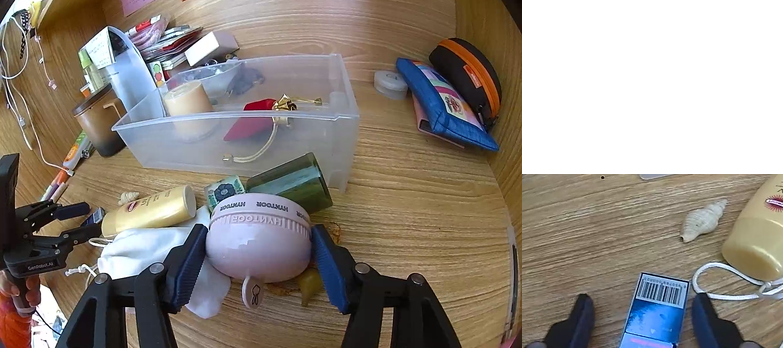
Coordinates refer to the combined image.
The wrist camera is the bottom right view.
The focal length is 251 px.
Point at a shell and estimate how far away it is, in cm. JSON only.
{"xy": [703, 221], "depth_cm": 14.7}
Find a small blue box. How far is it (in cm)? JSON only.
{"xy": [654, 325], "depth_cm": 11.4}
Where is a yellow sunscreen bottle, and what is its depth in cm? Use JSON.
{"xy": [775, 227], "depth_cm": 12.5}
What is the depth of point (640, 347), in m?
0.11
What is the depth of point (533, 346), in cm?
7.5
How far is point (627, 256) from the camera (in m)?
0.15
